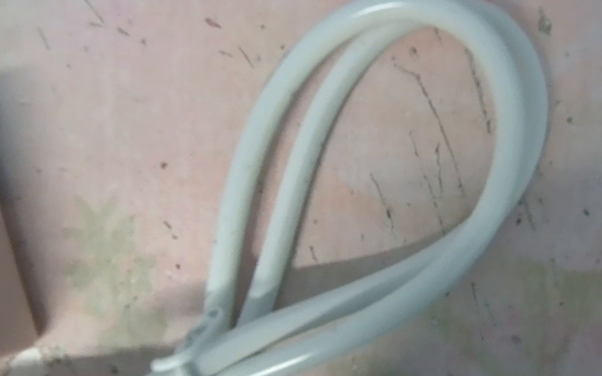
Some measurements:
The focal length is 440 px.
If you stretched a string from the surface at <340, 311> straight to the surface at <498, 23>, how long would it be? Use cm. Just the number. -> 6.5
is the surface at <581, 103> behind the surface at <121, 252> depth-wise
Return a boolean. -> False
What distance is the surface at <340, 311> from the camera at? Use cm. Just the number. -> 8.8
What depth would a depth sensor at the camera report for the surface at <498, 23>? Use cm. Just the number. -> 9.0
Between the surface at <109, 351> and the surface at <581, 103>, what's the distance? Use cm. Just the number. -> 11.9
